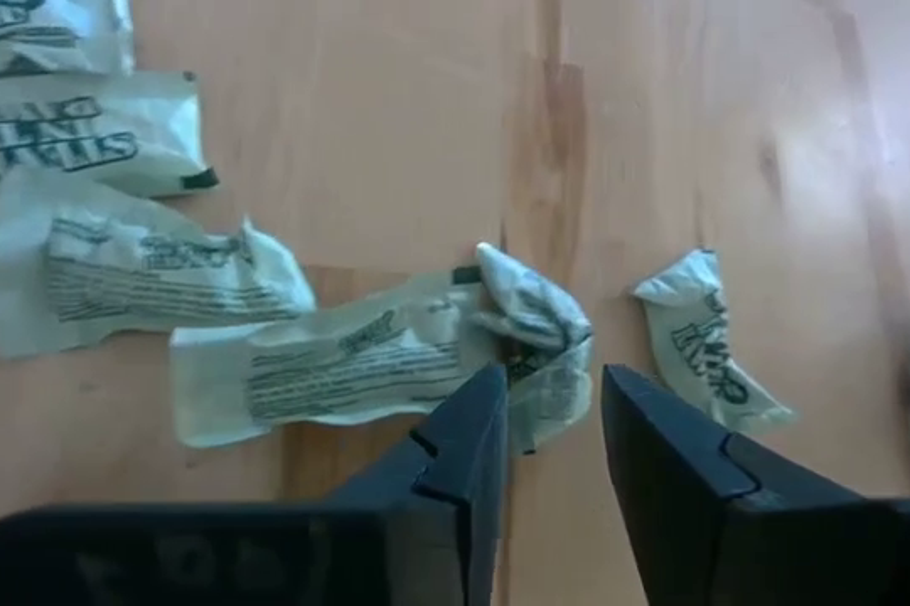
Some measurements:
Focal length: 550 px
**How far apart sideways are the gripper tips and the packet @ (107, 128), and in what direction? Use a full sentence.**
Lining my fingers up with the packet @ (107, 128) takes a sideways move of 8.7 centimetres left.

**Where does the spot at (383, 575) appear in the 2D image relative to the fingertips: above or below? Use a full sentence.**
In the 2D image, the spot at (383, 575) is below the fingertips.

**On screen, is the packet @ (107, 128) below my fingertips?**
No.

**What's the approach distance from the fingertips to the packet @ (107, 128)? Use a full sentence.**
The approach-axis offset between the TCP and the packet @ (107, 128) is 1.2 centimetres.

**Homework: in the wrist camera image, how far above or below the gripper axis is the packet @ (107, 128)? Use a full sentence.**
Seen from the wrist camera, the packet @ (107, 128) sits off the gripper axis vertically, at 5.0 centimetres up.

